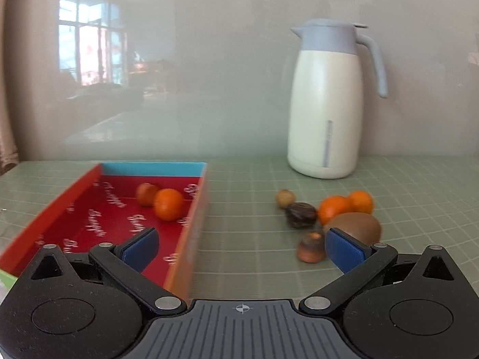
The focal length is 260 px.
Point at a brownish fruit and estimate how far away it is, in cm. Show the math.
Location: (146, 194)
Edge pixels: (141, 205), (150, 183)
Span in pixels = sqrt((150 - 141)^2 + (205 - 183)^2) = 24 px
Actual span ≈ 3.1 cm
Depth = focal length * actual span / span in pixels = 260 * 3.1 / 24 = 33.6 cm
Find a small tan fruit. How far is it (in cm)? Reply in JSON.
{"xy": [285, 197], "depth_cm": 32.3}
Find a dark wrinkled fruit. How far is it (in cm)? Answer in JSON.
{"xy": [300, 214], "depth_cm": 28.0}
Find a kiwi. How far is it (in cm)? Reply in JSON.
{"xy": [355, 226], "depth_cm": 22.4}
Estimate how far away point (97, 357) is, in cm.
3.6
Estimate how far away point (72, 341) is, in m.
0.038
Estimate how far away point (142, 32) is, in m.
0.441
